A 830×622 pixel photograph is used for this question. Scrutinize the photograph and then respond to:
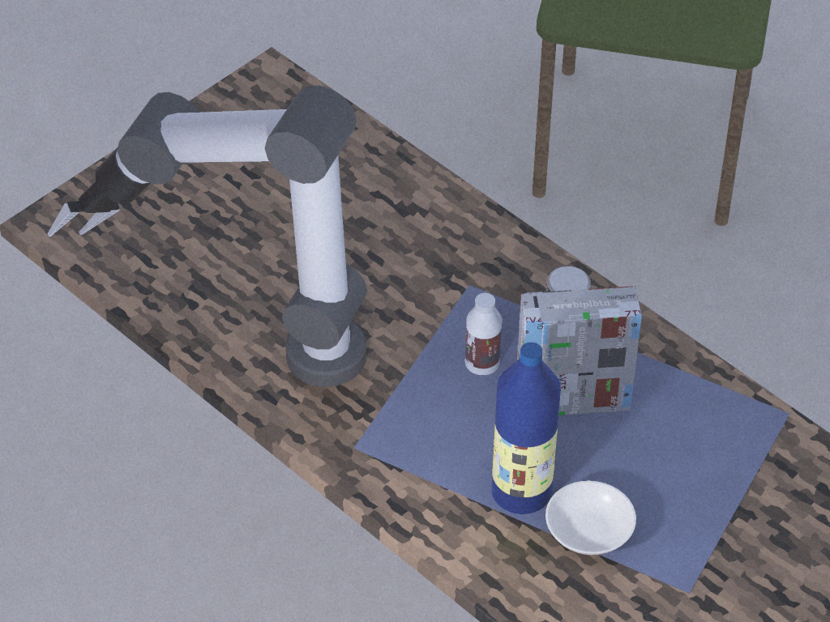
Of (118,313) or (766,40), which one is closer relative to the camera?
(118,313)

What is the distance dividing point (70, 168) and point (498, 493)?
72.87 inches

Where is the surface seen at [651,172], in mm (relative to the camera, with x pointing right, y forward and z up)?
(495, 4974, 289)

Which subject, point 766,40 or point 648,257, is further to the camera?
point 766,40

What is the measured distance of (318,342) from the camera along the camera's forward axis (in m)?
3.511

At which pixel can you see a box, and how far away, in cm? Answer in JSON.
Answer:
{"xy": [586, 344], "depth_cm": 342.5}

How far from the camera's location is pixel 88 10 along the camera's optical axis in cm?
529.8

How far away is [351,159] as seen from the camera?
3.900m

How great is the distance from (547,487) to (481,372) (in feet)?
0.862

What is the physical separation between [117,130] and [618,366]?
1.885 m

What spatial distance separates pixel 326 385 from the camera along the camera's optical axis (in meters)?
3.569

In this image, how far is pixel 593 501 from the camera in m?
3.423

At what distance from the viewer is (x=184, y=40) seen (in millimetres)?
5233

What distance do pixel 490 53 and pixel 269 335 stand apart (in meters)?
1.727

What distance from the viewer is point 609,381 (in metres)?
3.493

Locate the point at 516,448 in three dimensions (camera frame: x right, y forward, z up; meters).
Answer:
(0.142, 3.310, -0.191)

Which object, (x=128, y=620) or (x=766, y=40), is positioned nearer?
(x=128, y=620)

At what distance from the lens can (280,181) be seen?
12.676ft
